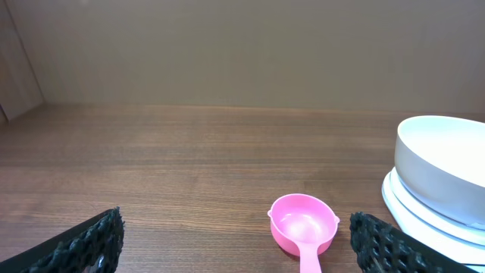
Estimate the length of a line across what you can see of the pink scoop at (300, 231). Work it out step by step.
Actual size ≈ 7.0 cm
Edges: (271, 220), (330, 243)
Size in the image = √((330 - 271)² + (243 - 220)²) = 63 px
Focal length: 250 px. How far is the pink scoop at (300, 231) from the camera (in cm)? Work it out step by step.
Distance from the camera = focal length · actual size / size in the image = 250 · 7.0 / 63 = 27.8 cm
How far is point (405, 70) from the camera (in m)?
0.563
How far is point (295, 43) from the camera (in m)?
0.541
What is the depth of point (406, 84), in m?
0.580
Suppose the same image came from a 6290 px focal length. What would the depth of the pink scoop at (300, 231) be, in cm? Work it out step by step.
Distance from the camera = focal length · actual size / size in the image = 6290 · 7.0 / 63 = 698.9 cm
